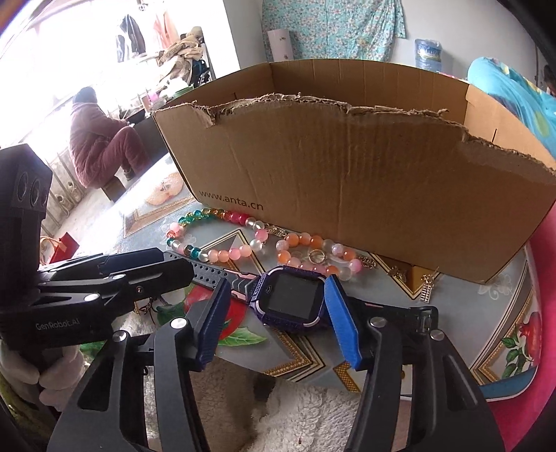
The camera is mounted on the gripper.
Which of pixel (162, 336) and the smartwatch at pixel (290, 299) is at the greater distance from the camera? Farther: the smartwatch at pixel (290, 299)
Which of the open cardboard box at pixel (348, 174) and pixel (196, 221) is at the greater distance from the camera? Farther: pixel (196, 221)
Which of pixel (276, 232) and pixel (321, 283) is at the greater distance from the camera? Farther: pixel (276, 232)
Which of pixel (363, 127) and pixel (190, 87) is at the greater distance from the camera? Farther: pixel (190, 87)
